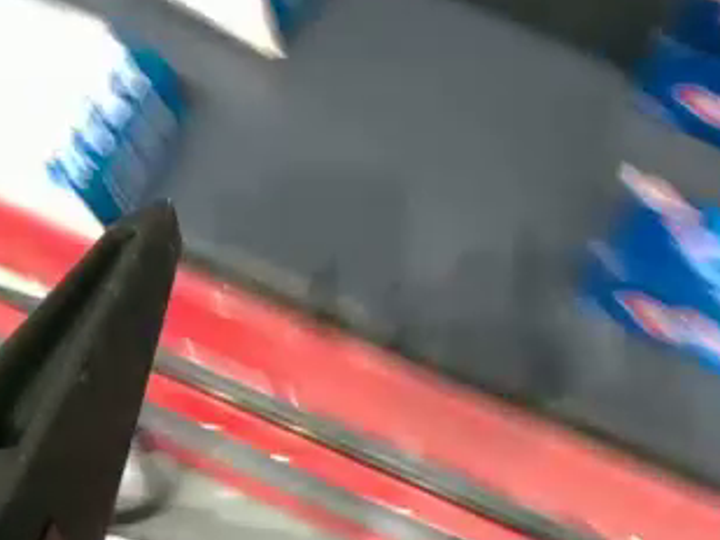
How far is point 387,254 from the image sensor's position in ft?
0.871

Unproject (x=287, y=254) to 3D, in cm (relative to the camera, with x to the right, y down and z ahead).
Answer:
(-2.6, -0.5, 26.2)

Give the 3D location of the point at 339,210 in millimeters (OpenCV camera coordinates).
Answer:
(-9, -21, 270)

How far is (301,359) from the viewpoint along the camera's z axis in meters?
0.269

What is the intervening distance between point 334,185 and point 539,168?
0.256ft

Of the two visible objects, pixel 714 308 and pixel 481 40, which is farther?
pixel 481 40

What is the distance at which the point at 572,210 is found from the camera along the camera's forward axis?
281 mm

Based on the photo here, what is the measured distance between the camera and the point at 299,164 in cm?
27.5

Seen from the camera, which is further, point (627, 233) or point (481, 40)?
point (481, 40)

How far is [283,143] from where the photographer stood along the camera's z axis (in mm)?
277

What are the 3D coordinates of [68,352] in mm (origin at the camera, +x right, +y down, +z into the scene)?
(-35, 10, 93)

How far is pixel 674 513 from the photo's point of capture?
257 millimetres

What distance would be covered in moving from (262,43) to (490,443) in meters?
0.168

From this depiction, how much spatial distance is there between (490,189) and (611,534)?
129 millimetres

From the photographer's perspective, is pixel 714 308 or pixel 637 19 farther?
pixel 637 19

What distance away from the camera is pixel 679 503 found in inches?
10.08

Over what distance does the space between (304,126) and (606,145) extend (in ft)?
0.383

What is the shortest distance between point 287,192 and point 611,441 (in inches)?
5.50

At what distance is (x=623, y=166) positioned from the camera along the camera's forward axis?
0.289 m

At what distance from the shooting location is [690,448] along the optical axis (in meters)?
0.254

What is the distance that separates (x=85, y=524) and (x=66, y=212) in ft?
0.543
